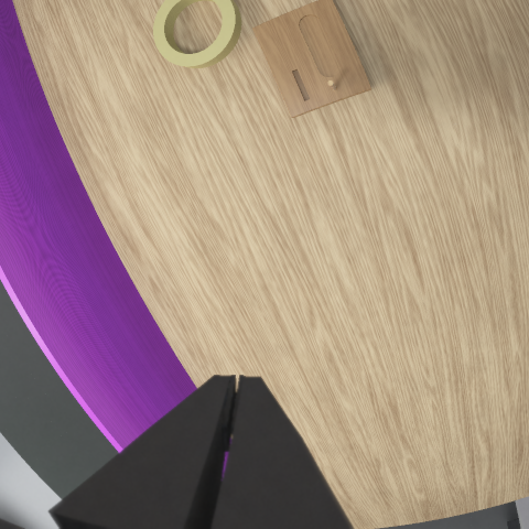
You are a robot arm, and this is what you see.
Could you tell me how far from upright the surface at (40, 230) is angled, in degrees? 0
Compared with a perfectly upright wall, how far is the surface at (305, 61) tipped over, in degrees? 89
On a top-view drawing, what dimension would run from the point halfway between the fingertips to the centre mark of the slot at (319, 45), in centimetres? 16
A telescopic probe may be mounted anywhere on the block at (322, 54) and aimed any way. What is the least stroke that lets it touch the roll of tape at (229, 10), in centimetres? 2
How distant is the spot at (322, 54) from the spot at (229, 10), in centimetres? 12
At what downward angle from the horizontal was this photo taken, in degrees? 63
